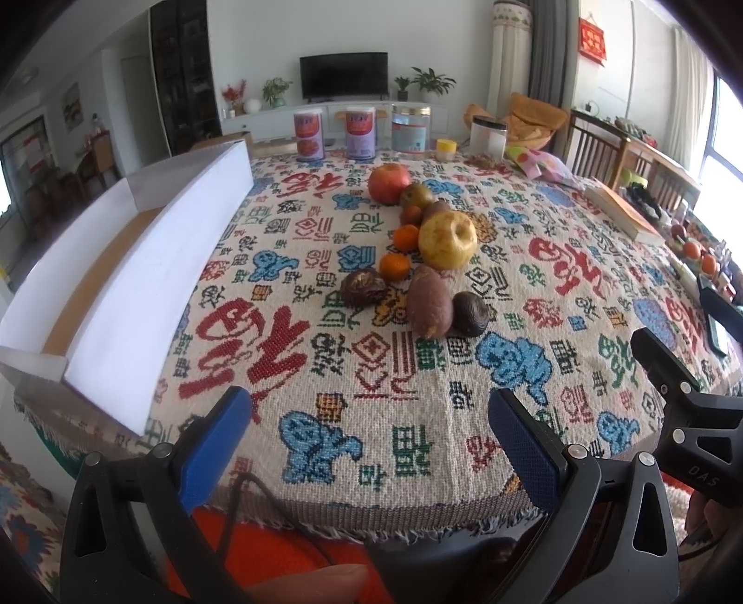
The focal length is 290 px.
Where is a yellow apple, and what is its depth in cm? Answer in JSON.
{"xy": [446, 240], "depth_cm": 26.5}
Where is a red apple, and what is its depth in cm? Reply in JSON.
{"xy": [388, 183], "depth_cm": 37.8}
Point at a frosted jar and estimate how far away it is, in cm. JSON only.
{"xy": [488, 136], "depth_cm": 50.9}
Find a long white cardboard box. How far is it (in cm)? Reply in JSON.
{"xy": [139, 278], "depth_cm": 19.0}
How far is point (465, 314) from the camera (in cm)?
22.6
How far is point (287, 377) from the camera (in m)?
0.218
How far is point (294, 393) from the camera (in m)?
0.210
